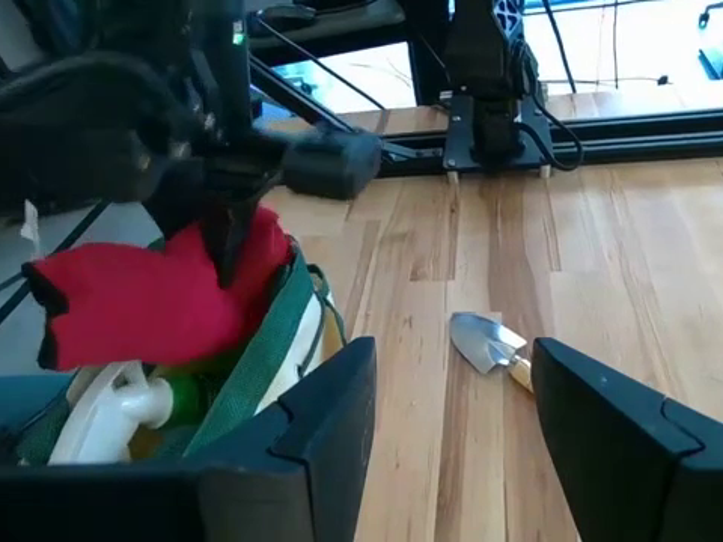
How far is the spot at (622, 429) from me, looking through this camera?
6.5 cm.
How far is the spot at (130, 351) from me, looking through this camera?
24.5 cm.
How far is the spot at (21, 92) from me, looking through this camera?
19.0 cm.
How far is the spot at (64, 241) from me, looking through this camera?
243.4 cm.
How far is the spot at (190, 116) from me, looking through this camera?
20.5 cm.
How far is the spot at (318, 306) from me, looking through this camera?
30.5 cm.
